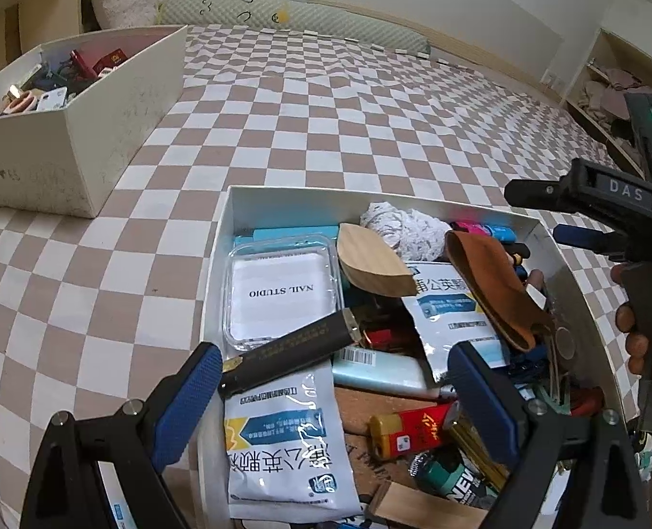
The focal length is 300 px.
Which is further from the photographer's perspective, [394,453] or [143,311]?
[143,311]

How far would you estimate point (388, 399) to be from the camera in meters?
0.145

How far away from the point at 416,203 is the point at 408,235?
3.5 cm

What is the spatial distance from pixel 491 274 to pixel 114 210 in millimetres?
319

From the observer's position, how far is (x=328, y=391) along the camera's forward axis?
0.133m

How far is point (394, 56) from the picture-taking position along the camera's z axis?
675 millimetres

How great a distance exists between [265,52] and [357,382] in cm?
66.6

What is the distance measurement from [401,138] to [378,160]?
0.077 m

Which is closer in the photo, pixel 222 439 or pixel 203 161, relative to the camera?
pixel 222 439

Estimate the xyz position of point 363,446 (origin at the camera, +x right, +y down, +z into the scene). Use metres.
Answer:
(0.019, 0.094, 0.130)

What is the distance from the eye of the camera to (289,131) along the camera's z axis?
13.07 inches

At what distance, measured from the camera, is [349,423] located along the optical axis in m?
0.134

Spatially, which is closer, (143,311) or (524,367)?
(524,367)

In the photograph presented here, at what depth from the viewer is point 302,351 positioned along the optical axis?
0.138 meters

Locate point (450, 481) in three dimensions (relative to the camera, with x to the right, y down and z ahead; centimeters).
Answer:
(6.3, 11.2, 11.1)

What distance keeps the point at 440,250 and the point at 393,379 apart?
0.366ft

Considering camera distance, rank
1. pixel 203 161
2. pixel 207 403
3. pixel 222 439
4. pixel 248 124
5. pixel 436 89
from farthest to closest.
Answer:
pixel 436 89 > pixel 248 124 > pixel 203 161 > pixel 222 439 > pixel 207 403

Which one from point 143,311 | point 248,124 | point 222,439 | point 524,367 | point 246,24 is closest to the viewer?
point 222,439

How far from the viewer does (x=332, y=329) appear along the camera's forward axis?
0.458 feet

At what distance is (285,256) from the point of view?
19.5 centimetres

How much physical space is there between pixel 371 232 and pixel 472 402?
0.140 meters

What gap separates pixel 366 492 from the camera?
0.370 ft

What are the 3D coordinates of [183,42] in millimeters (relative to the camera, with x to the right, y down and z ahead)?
(-192, -295, 275)
